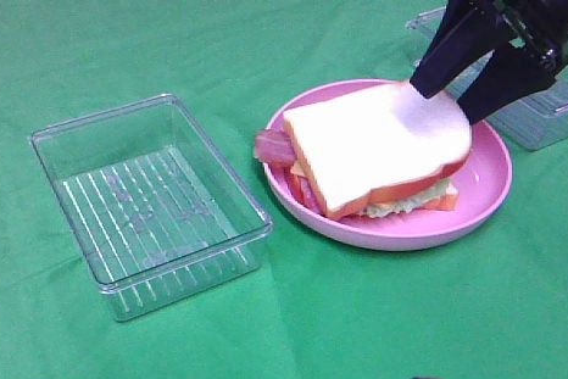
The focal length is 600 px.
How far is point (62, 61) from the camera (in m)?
0.664
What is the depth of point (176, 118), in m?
0.540
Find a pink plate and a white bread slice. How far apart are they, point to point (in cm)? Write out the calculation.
Pink plate: at (482, 182), depth ≈ 51.9 cm
White bread slice: at (379, 143), depth ≈ 49.0 cm
Difference across the image ≈ 9.8 cm
Depth difference = 51.9 - 49.0 = 2.9 cm
Distance = √(difference across the image² + depth difference²) = √(9.8² + 2.9²) = 10.2 cm
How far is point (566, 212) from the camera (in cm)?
51.1
